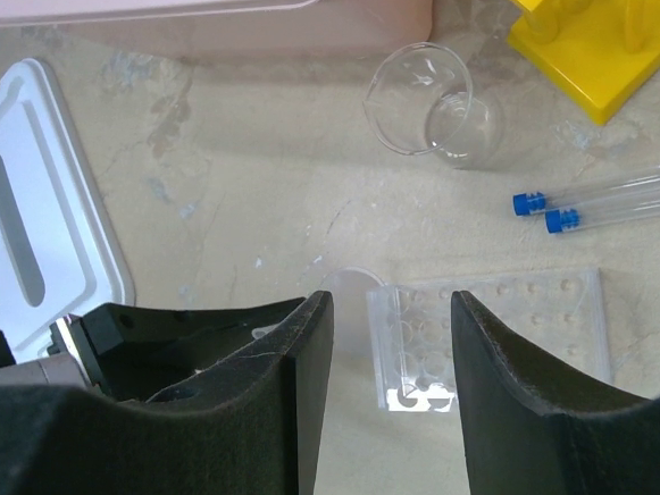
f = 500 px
(1) Check if the spot at pixel column 617, row 76 is closer to camera than the spot at pixel column 408, row 102.
Solution: Yes.
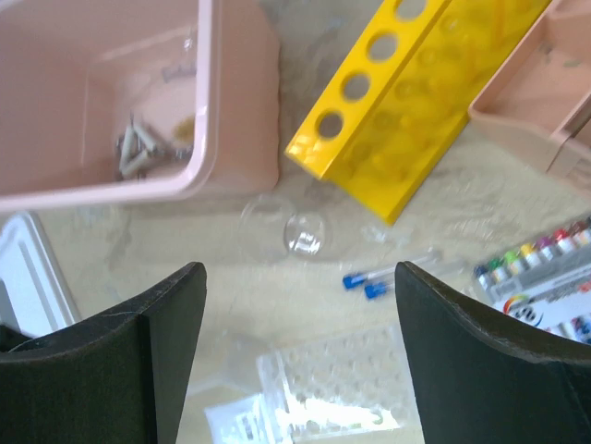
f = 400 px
(2) Check if the spot at pixel column 30, row 265 is closer to camera than the spot at pixel column 147, row 311.
Solution: No.
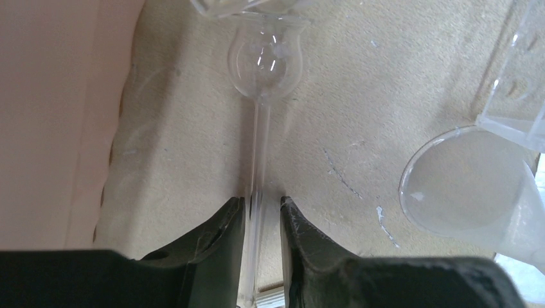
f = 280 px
(3) Check if the spot at pixel column 233, row 216 is closer to camera than the spot at pixel column 504, row 154.
Solution: Yes.
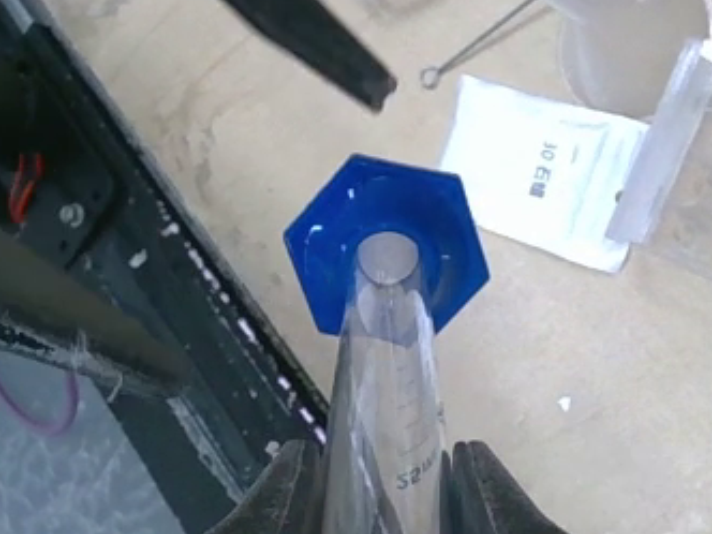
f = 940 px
(4) Check if the spot at pixel column 483, row 176 is closer to camera than the spot at pixel column 290, row 348.
Solution: Yes.
